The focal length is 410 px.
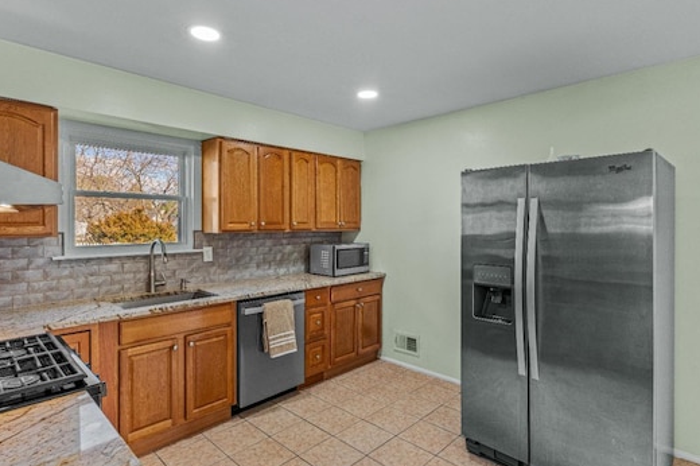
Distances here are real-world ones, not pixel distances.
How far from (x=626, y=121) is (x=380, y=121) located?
1.95 meters

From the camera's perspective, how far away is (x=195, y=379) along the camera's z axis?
271cm

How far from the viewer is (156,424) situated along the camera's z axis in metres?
2.52

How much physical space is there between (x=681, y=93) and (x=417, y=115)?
1.82 metres

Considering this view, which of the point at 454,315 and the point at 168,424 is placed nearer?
the point at 168,424

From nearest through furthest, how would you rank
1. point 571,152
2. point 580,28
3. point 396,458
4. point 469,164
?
point 580,28 → point 396,458 → point 571,152 → point 469,164

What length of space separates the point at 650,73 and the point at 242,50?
98.2 inches

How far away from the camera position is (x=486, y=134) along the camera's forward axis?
11.1ft

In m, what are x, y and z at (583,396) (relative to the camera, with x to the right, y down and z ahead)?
(1.16, 0.81, 2.06)

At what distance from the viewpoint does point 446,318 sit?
145 inches

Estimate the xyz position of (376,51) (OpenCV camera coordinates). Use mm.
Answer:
(149, -1038, 2360)

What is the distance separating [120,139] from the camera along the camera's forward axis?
9.69 ft

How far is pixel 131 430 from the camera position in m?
2.41

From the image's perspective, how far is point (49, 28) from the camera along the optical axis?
80.7 inches

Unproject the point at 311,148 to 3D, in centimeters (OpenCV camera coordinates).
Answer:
(-36, -78, 381)

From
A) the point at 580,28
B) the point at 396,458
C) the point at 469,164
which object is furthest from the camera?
the point at 469,164

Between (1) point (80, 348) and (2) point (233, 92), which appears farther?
(2) point (233, 92)

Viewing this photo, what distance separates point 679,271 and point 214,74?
314 centimetres

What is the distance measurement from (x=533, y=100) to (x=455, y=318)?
6.14 ft

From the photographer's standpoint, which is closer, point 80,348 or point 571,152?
point 80,348

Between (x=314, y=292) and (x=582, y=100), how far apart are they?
2.47 metres

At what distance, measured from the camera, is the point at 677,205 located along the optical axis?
8.22 ft

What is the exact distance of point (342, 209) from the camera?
13.7 ft
